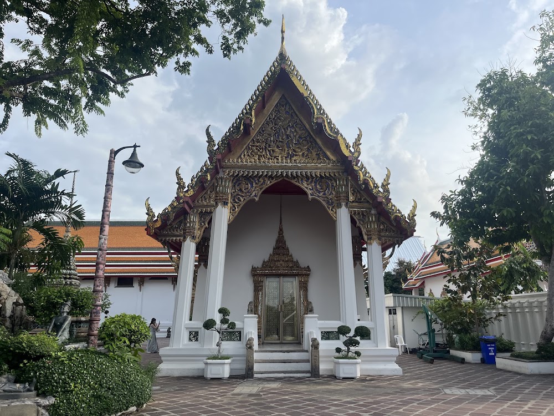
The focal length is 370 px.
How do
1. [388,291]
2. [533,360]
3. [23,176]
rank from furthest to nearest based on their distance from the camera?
1. [388,291]
2. [23,176]
3. [533,360]

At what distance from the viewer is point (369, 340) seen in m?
7.98

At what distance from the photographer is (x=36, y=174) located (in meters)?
9.49

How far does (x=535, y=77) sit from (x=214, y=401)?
9.16 m

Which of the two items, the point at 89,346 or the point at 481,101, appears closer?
the point at 89,346

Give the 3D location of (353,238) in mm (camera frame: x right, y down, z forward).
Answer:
(2208, 869, 10664)

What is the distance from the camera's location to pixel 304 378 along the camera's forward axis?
7.29 metres

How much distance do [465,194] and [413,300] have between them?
6.06m

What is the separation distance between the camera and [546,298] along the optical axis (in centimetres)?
888

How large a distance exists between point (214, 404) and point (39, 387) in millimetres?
2108

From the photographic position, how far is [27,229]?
30.8ft

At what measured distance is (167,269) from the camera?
781 inches

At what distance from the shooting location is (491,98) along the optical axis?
8.45 metres

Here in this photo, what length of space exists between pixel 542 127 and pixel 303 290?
6.62 m

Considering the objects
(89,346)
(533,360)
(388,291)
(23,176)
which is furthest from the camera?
(388,291)

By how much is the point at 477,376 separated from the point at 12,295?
364 inches

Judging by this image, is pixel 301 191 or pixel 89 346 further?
pixel 301 191

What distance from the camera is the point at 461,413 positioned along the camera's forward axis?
4430 millimetres

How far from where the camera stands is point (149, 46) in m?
6.74

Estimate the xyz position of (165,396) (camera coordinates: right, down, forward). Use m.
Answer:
(-1.67, 2.82, 5.54)

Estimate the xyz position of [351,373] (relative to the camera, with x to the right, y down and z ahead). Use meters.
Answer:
(1.44, 3.20, 7.17)

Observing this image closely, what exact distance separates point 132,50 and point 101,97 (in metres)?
1.42

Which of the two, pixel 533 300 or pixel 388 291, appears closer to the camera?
pixel 533 300
